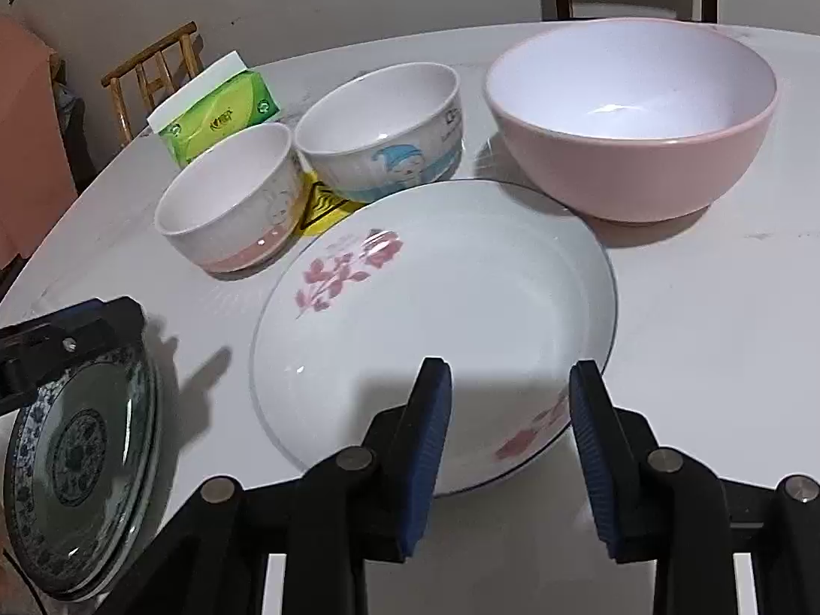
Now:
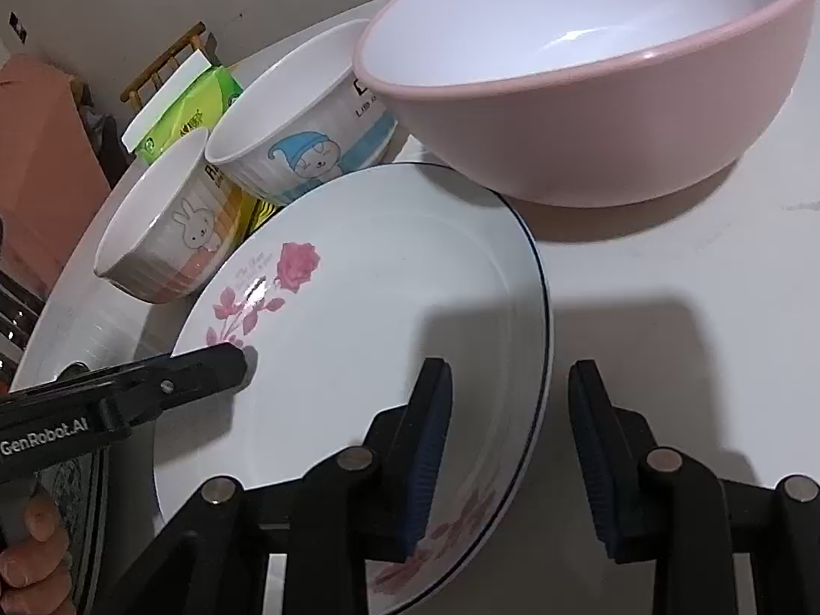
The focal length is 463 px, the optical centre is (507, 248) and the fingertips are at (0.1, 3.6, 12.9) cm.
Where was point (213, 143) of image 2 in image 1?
[300, 137]
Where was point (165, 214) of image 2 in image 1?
[259, 189]
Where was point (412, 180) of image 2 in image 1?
[494, 193]
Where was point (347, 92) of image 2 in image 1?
[441, 120]
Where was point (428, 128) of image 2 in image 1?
[532, 154]
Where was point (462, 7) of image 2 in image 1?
[535, 76]
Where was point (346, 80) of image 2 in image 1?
[443, 111]
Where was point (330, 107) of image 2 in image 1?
[429, 128]
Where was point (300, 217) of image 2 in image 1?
[389, 209]
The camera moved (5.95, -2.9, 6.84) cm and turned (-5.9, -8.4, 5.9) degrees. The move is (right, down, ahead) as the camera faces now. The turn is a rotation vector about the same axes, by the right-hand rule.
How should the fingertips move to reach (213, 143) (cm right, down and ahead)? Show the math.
In image 1: (300, 137)
Lens distortion: too large to triangulate
Depth ≈ 21.0 cm
Right of the camera ≈ -16.0 cm
Down from the camera ≈ -5.7 cm
From the fingertips = (right, down, depth) - fingertips = (-16.0, -5.7, 21.0) - (0.1, 3.6, 12.9) = (-16.1, -9.3, 8.1) cm
Between the fingers? no
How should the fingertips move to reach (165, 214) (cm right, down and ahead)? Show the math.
In image 1: (259, 189)
Lens distortion: too large to triangulate
Depth ≈ 18.3 cm
Right of the camera ≈ -17.0 cm
Down from the camera ≈ -1.7 cm
From the fingertips = (right, down, depth) - fingertips = (-17.0, -1.7, 18.3) - (0.1, 3.6, 12.9) = (-17.1, -5.3, 5.4) cm
Between the fingers? no
